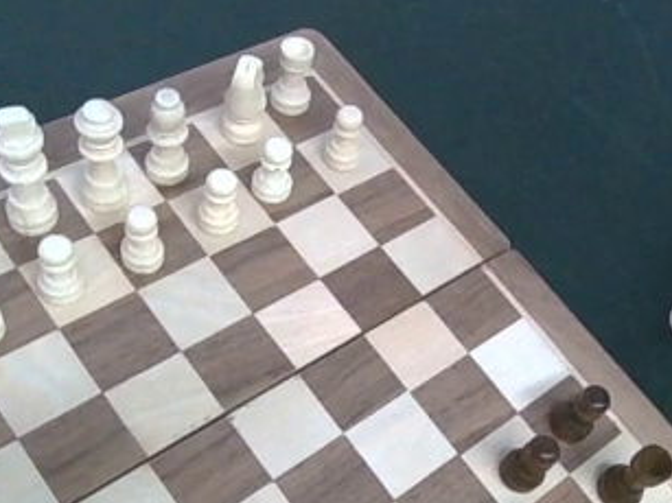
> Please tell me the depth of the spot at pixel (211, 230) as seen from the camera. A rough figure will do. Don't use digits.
Thirty-four centimetres.
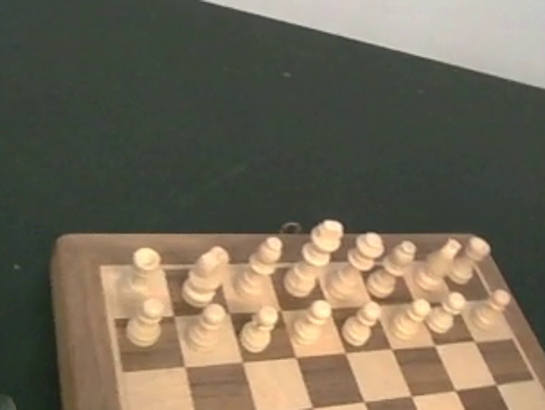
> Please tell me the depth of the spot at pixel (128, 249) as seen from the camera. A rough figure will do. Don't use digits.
Thirty-eight centimetres.
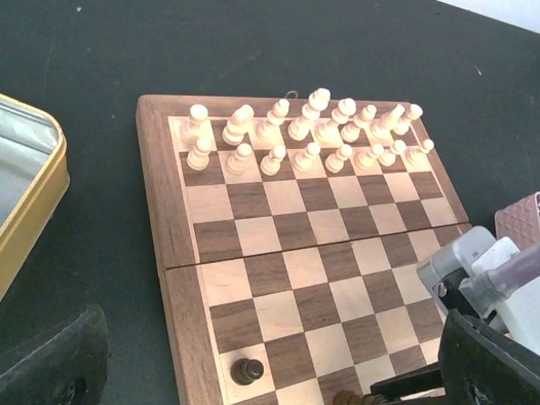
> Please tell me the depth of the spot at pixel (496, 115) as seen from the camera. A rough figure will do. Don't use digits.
Fifty-three centimetres.
